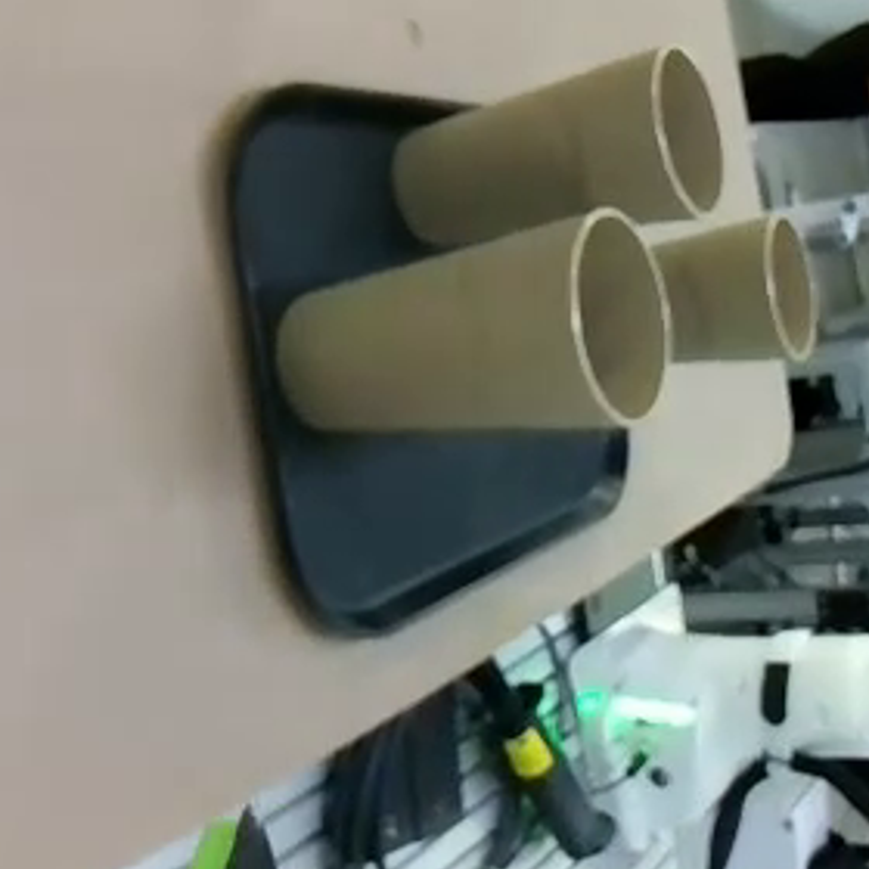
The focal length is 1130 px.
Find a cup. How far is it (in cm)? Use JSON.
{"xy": [622, 135], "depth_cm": 50.4}
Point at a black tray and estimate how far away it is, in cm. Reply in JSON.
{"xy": [392, 522], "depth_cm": 56.0}
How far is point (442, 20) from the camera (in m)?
0.650
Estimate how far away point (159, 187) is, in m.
0.450
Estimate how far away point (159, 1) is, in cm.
45.6
